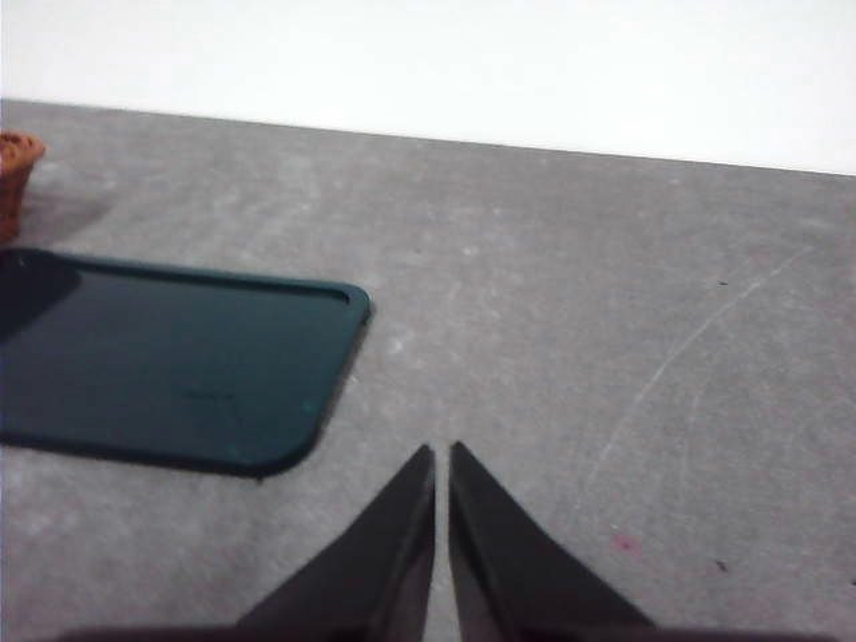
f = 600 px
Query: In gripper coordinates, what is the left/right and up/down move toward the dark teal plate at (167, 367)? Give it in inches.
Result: 5.7 in left / 2.7 in down
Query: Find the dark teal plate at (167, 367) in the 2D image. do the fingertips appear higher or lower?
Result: lower
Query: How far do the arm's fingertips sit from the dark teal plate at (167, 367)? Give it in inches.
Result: approx. 9.8 in
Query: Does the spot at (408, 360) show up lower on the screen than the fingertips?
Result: no
